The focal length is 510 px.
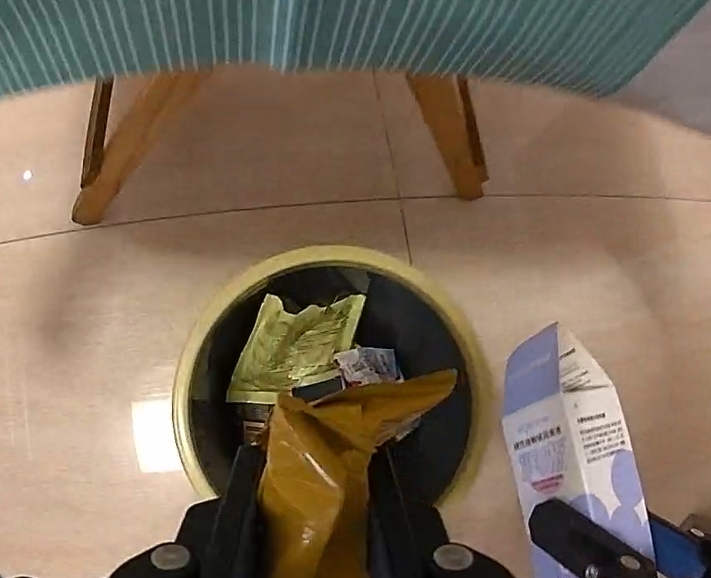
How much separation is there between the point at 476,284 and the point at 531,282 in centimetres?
9.8

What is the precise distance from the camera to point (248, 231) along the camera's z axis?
745mm

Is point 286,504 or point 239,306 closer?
point 286,504

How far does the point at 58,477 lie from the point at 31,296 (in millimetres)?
277

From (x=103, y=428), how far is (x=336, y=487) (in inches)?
26.07

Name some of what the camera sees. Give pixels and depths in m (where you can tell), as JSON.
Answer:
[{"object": "crumpled mustard-yellow wrapper", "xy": [324, 475], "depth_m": 0.101}, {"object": "carton", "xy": [571, 442]}]

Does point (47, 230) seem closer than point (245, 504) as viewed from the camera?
No

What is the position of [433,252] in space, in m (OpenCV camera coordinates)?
(0.120, -0.057, 0.774)

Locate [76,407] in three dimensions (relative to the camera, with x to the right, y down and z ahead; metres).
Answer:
(-0.400, 0.166, 0.636)

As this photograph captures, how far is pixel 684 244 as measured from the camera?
0.880 meters

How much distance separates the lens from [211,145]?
0.771 metres

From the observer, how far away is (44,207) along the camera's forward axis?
70.3cm

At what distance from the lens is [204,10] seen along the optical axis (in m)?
0.120

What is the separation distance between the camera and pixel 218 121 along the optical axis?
0.784 metres

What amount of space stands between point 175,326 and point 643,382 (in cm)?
77.9

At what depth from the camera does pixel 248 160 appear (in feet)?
2.543

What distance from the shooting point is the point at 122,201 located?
722 mm

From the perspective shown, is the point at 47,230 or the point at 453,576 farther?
the point at 47,230
